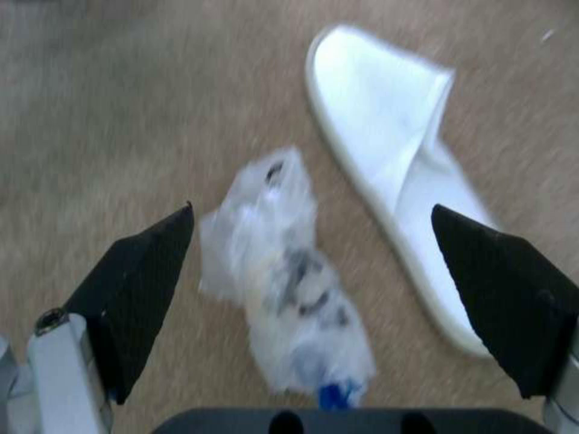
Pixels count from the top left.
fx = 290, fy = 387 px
Question: Could you estimate how far the flat white slipper @ <398, 157> is from the camera?
Answer: ~253mm

Question: Does the camera see the spot at <525, 367> at a greater distance than the spot at <453, 362>? Write 1 for yes and 0 for no.
Answer: 0

Question: How far back from the lens is the spot at <127, 123>?
Answer: ~274mm

Question: How much distance lies between the spot at <525, 367> and the flat white slipper @ <398, 157>, point to point?
Answer: ~191mm

Question: With the spot at <197, 327> as zero, what's the depth of the spot at <371, 124>?
Answer: ~46mm

Question: Which of the spot at <87, 49> and the spot at <449, 179> is at the front, depth-wise?
Answer: The spot at <449, 179>

